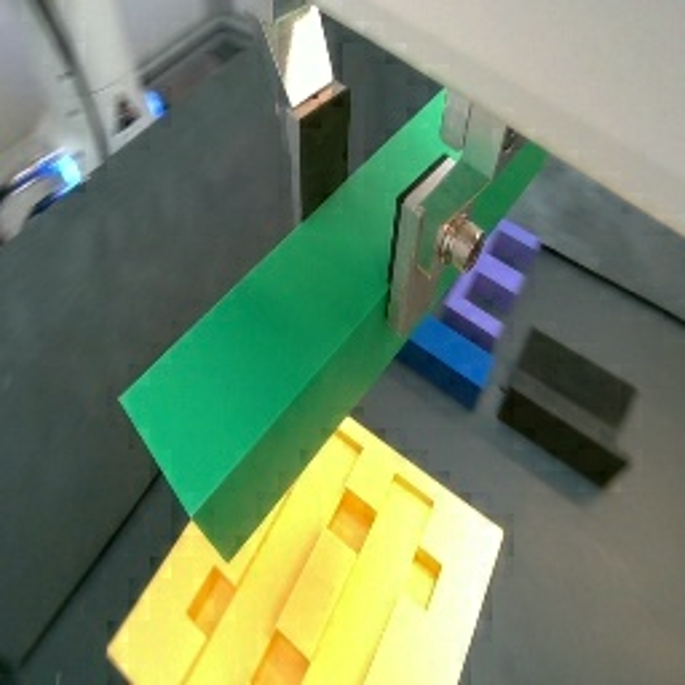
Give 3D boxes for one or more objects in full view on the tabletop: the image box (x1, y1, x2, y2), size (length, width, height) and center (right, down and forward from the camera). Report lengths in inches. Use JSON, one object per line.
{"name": "black block", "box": [498, 329, 637, 484], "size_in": [4.6, 3.6, 1.9], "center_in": [9.6, 2.0, 17.9]}

